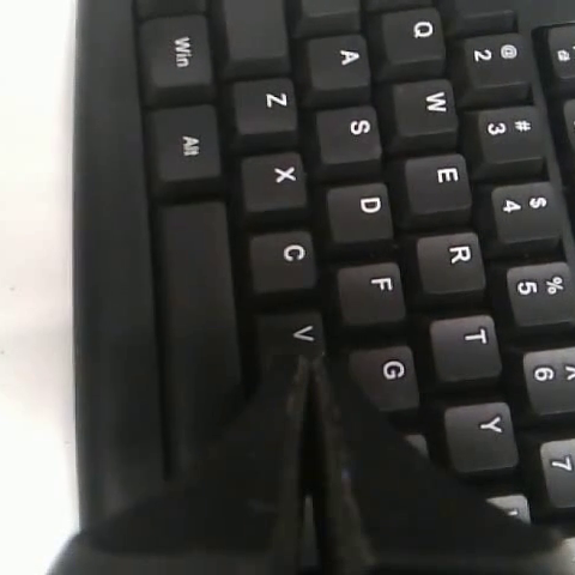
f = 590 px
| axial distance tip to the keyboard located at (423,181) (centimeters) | 3.6 |
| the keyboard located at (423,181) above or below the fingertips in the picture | above |
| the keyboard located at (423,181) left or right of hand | right |
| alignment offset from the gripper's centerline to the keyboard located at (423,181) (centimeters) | right: 2.7, up: 4.3 |
